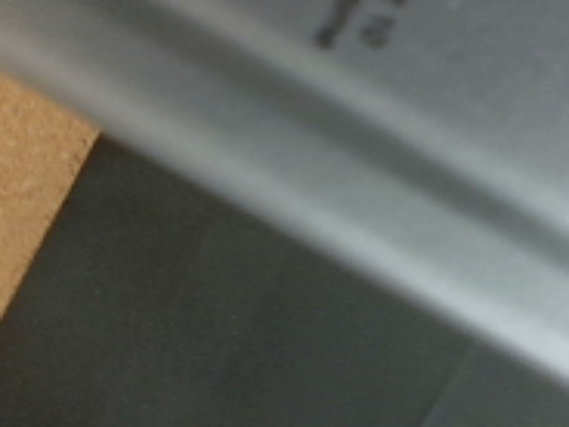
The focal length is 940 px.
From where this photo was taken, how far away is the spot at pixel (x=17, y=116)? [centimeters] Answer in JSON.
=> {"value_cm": 35.5}
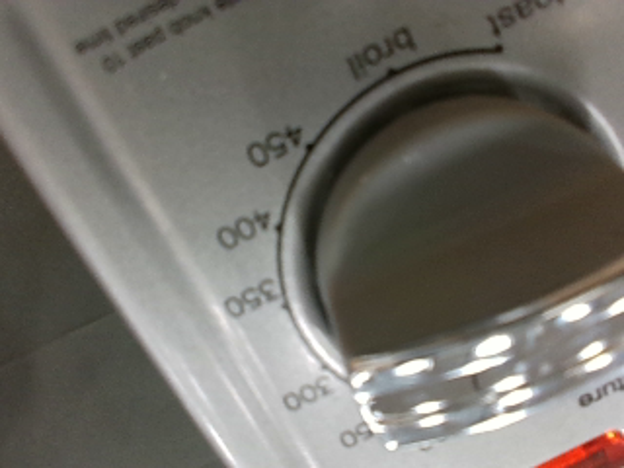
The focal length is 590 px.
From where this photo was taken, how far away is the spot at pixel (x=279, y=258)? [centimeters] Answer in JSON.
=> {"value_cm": 6.7}
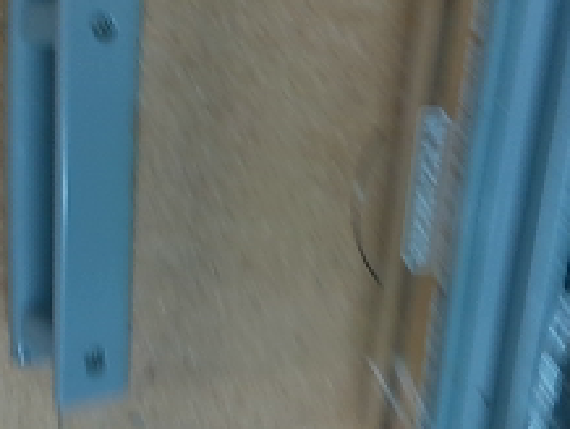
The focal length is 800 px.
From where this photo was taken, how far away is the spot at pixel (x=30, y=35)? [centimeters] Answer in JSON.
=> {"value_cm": 24.3}
